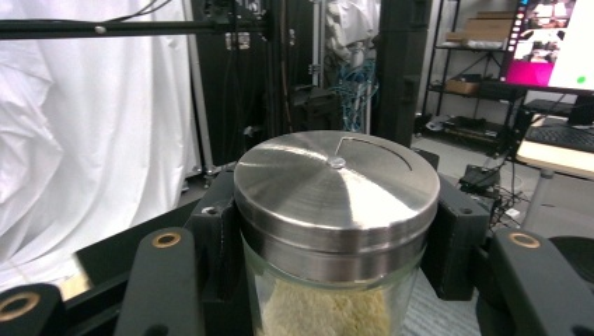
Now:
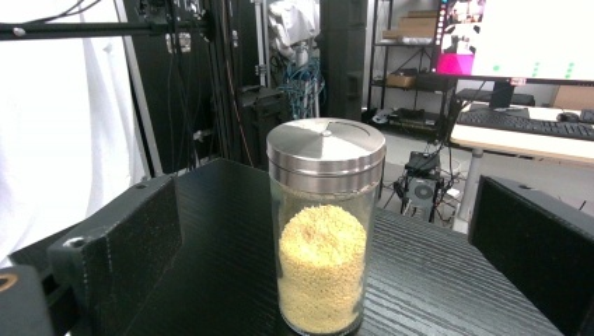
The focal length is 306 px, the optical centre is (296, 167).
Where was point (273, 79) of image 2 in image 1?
[326, 78]
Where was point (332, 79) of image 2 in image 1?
[387, 82]
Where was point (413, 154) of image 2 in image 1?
[470, 168]
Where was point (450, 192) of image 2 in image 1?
[509, 212]
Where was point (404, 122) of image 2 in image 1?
[461, 131]
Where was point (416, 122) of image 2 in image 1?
[475, 132]
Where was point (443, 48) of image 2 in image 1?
[517, 55]
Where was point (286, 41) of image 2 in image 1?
[342, 41]
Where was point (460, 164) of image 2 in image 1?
[523, 182]
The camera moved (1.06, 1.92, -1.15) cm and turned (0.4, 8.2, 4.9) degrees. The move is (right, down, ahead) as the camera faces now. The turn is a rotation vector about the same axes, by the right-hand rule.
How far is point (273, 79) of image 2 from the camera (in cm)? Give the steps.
Same point in image 1: (326, 78)
Lens distortion: small
Without the rotation = (326, 78) rotated by (-0.4, -8.2, -4.9) degrees = (275, 80)
Shift in x = 275 - 273 = 2 px, too small to triangulate
Estimated depth: about 253.5 cm
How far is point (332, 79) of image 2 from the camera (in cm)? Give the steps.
Same point in image 1: (387, 82)
Lens distortion: small
Without the rotation = (387, 82) rotated by (-0.4, -8.2, -4.9) degrees = (334, 81)
Shift in x = 334 - 332 = 2 px, too small to triangulate
Estimated depth: about 230.7 cm
